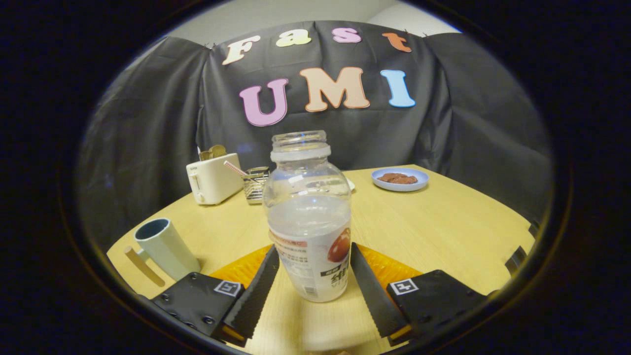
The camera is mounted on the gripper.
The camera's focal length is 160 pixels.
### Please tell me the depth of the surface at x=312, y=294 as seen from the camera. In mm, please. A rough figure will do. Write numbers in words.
one hundred eighteen millimetres

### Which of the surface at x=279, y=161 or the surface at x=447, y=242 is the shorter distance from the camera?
the surface at x=279, y=161

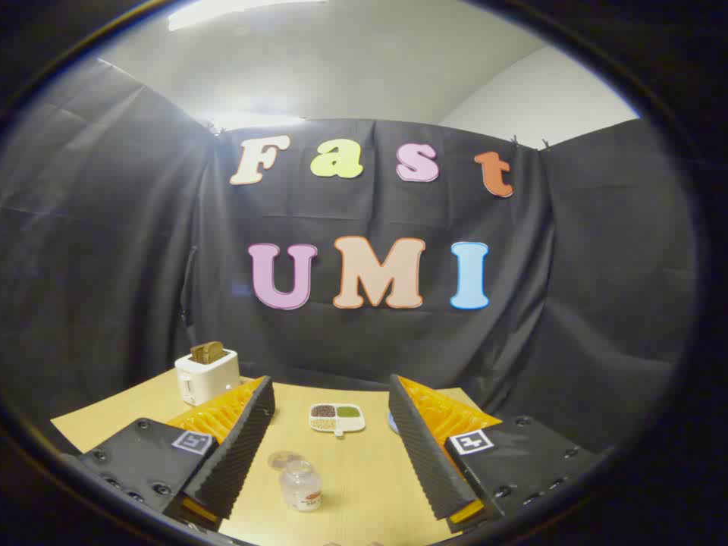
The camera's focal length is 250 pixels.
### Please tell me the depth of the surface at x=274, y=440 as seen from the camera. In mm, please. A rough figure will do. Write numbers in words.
four hundred thirty-one millimetres

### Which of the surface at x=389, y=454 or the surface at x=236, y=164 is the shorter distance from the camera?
the surface at x=389, y=454

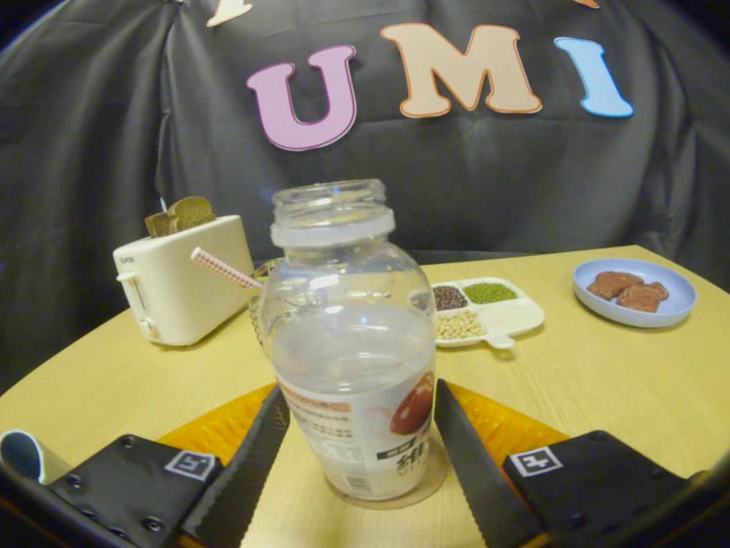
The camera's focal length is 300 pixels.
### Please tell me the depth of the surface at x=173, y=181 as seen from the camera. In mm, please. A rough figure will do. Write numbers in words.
seven hundred fifty-six millimetres

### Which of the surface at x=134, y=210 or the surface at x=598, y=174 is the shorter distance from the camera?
the surface at x=598, y=174

